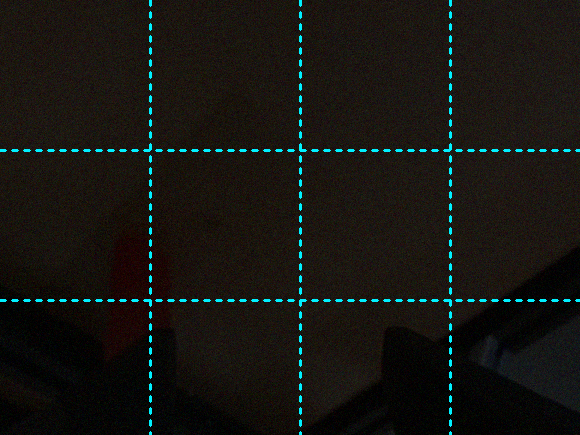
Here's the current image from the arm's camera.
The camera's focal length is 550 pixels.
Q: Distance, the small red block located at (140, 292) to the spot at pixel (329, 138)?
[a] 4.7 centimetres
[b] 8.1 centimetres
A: b
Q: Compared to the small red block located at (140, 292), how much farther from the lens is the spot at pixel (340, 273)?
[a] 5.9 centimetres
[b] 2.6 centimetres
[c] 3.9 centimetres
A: c
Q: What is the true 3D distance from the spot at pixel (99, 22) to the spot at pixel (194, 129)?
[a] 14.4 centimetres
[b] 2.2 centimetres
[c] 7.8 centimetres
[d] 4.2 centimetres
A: d
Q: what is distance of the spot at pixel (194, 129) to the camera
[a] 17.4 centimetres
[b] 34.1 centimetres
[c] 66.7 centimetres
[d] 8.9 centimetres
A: a
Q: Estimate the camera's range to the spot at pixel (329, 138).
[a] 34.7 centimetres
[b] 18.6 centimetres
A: b
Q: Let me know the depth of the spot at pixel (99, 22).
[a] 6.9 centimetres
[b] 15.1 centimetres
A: b
